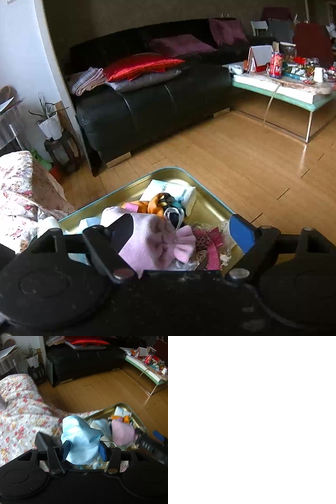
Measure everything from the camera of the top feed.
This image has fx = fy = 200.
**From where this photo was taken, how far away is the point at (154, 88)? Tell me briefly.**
Around 98.4 cm.

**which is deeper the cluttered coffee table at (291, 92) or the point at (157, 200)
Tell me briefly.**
The cluttered coffee table at (291, 92) lies farther out.

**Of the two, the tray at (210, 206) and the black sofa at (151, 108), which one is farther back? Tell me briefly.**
The black sofa lies farther out.

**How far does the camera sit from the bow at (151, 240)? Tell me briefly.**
It's 16.8 cm away.

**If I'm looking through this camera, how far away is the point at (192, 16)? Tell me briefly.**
Maybe 211.3 cm.

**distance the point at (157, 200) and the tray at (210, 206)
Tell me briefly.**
I'd say 8.3 cm.

